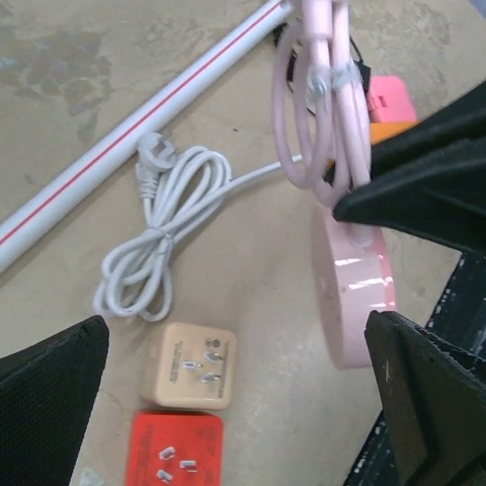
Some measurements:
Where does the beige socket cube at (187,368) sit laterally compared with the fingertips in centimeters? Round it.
5 left

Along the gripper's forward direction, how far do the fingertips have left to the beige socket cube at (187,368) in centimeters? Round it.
6

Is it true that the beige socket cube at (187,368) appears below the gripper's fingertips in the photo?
yes

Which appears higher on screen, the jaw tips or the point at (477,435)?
the jaw tips

